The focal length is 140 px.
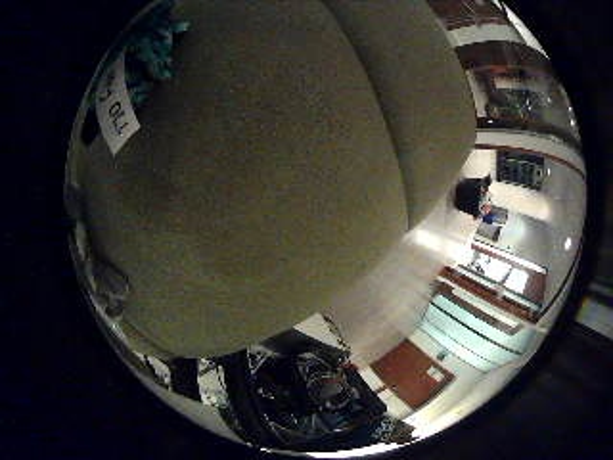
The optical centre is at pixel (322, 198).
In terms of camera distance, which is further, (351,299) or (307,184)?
(351,299)

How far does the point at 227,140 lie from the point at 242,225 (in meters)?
0.063

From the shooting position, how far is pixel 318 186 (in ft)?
0.399

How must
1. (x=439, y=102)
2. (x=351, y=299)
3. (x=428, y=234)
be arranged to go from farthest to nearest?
(x=428, y=234)
(x=351, y=299)
(x=439, y=102)

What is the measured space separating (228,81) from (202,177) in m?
0.073

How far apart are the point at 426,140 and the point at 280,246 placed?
0.777 feet

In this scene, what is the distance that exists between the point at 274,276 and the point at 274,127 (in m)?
0.130

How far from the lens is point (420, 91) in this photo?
15.8 cm

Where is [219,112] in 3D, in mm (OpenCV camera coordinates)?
(-74, -59, 76)

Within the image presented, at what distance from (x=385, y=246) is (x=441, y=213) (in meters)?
1.568

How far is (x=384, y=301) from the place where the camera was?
1.143 metres

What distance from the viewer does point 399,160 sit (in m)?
0.159

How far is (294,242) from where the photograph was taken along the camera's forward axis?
12.2 centimetres

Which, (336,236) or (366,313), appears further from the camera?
(366,313)

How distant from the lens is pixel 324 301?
0.526ft

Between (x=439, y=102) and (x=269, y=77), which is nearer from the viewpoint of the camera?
(x=269, y=77)

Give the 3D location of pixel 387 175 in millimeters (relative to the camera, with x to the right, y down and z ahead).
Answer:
(72, -24, 154)

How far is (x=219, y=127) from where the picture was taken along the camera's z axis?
79mm

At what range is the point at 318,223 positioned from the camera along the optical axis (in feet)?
0.422

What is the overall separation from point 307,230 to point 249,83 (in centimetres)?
12.9

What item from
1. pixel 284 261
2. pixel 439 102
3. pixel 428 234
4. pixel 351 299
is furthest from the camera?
pixel 428 234

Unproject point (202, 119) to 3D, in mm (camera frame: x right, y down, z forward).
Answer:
(-85, -54, 72)

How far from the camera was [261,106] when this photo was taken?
89 millimetres
